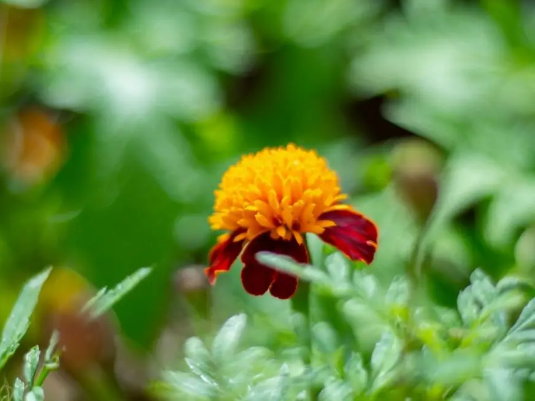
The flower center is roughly 0.031 m across.
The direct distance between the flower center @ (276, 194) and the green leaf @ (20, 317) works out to 0.070 m.
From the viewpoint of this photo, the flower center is 0.321 m away.
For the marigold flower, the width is 0.037 m.
